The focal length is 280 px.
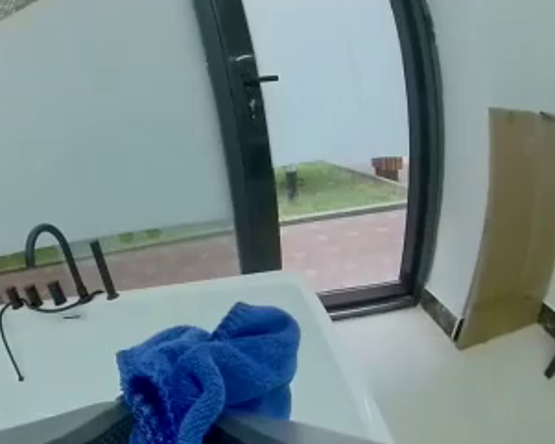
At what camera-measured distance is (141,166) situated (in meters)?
1.031

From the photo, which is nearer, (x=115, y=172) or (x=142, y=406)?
(x=142, y=406)

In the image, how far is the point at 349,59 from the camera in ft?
3.623

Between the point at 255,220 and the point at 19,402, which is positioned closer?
the point at 19,402

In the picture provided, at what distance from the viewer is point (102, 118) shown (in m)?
0.935

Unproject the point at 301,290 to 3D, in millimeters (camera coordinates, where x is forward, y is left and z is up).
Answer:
(700, -63, -166)

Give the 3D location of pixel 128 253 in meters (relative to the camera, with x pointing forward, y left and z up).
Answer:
(1.118, 0.658, -0.127)

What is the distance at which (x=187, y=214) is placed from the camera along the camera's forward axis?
1.139 meters

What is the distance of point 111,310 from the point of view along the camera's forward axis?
65.1 centimetres

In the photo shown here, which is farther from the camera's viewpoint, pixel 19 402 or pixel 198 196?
pixel 198 196

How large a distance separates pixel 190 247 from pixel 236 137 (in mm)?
507

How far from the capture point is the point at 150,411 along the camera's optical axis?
7.6 cm

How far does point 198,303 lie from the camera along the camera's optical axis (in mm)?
695

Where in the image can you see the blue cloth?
(209, 356)

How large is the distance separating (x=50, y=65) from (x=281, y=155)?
3.246 feet

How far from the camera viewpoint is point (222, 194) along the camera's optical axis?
115.4cm

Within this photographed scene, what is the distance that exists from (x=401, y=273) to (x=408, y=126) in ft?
2.296

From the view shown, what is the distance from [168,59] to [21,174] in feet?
2.600
